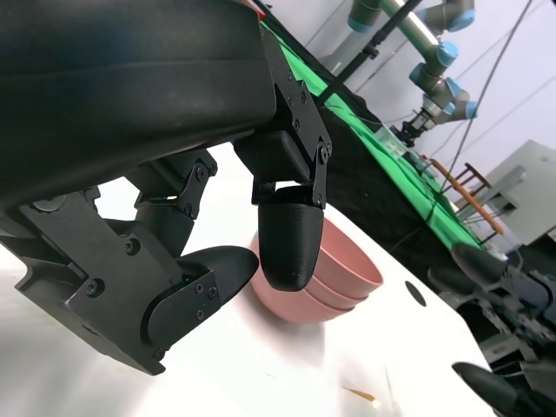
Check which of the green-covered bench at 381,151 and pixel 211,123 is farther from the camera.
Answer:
green-covered bench at 381,151
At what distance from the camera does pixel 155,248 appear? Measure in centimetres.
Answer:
9.7
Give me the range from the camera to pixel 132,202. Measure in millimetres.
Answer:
290
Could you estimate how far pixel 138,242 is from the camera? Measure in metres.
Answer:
0.091
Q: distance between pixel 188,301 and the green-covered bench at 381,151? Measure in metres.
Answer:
0.994
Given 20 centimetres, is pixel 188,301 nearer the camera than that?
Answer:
Yes.
